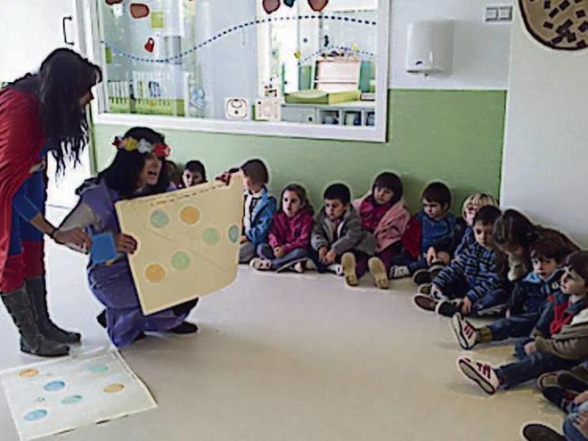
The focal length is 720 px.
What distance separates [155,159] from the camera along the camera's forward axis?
9.56 feet

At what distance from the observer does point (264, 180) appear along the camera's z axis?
449 cm

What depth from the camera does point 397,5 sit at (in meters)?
4.07

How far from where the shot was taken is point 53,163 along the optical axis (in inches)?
227

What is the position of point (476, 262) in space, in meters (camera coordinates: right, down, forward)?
(0.89, 0.20, 3.49)

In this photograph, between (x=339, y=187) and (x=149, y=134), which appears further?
(x=339, y=187)

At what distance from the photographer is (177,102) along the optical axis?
17.1 ft

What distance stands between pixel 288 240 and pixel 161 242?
4.81 feet

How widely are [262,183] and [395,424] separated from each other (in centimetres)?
232

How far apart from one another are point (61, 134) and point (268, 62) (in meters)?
2.33

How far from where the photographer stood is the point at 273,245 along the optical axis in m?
4.27

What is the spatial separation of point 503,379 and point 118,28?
3968 millimetres

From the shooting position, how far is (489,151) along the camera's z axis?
3928 millimetres

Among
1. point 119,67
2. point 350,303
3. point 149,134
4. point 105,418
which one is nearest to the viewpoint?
point 105,418

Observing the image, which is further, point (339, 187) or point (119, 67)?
point (119, 67)

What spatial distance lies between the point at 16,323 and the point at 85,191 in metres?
0.63

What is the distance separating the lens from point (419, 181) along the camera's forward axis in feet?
13.7

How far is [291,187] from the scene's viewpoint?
4371 millimetres

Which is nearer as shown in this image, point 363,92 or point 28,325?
point 28,325

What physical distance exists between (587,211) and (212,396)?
1.95 metres

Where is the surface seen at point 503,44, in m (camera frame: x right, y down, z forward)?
(1.11, -0.93, 3.78)

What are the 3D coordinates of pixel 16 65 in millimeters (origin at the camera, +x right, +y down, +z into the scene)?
(-2274, -1270, 5882)

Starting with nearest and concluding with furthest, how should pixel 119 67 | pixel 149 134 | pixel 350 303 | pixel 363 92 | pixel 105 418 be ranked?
pixel 105 418, pixel 149 134, pixel 350 303, pixel 363 92, pixel 119 67
